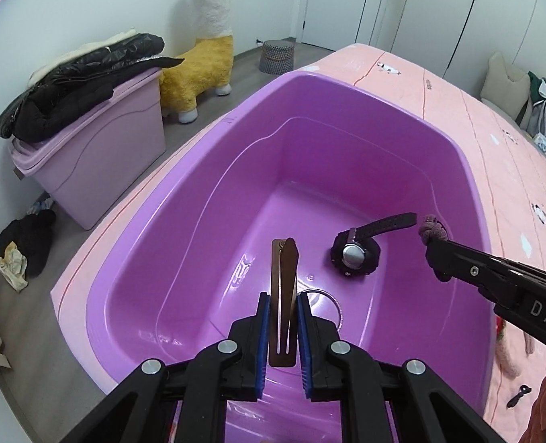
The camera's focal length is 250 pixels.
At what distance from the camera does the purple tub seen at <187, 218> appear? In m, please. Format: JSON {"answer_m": 0.168}
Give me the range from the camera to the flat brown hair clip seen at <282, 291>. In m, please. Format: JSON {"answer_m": 0.119}
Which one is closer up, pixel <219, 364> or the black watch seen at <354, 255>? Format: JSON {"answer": "pixel <219, 364>"}
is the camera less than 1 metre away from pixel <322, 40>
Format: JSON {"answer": false}
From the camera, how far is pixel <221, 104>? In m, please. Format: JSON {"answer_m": 1.415}
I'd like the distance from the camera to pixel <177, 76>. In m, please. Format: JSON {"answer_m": 1.040}
